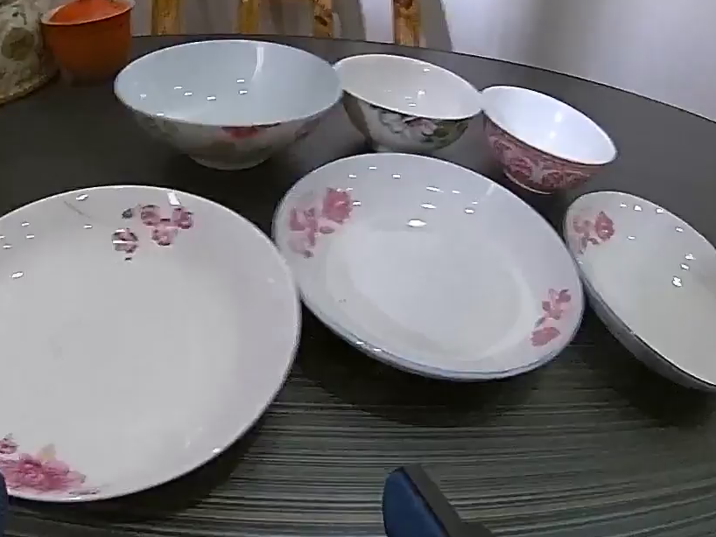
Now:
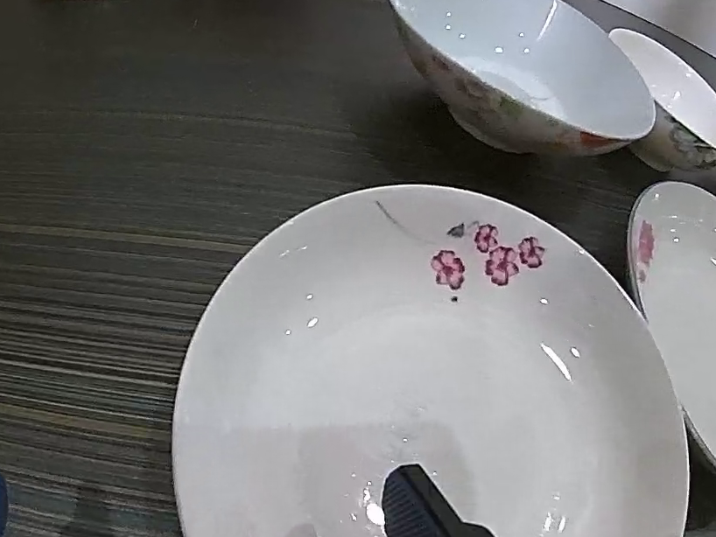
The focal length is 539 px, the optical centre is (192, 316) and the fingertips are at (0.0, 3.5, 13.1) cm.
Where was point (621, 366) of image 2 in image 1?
[250, 283]
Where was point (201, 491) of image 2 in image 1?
out of view
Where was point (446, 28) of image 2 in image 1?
[175, 91]
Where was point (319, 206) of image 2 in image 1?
[21, 210]
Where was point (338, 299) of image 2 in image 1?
[36, 265]
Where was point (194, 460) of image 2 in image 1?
out of view
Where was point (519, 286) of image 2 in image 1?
[176, 243]
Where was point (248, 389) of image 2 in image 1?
out of view
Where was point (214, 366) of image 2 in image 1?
out of view
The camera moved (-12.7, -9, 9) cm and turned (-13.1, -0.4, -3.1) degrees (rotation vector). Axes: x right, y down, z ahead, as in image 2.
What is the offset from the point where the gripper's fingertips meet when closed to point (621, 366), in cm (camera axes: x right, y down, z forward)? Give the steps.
Same point in image 1: (250, 283)
Lens distortion: too large to triangulate
Depth by eye ≈ 15.3 cm
Right of the camera ≈ 16.0 cm
Down from the camera ≈ 1.8 cm
From the fingertips = (right, down, depth) - fingertips = (16.0, 1.8, 15.3) - (0.0, 3.5, 13.1) = (16.0, -1.7, 2.2) cm
If I closed now, would that point be between the fingertips? no
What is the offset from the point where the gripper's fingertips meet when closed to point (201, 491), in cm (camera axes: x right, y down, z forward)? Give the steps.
Same point in image 1: out of view, so can't triangulate
Depth by eye ≈ 13.6 cm
Right of the camera ≈ 0.2 cm
Down from the camera ≈ 4.6 cm
From the fingertips = (right, down, depth) - fingertips = (0.2, 4.6, 13.6) - (0.0, 3.5, 13.1) = (0.2, 1.1, 0.5) cm
If I closed now, would that point be between the fingertips? maybe
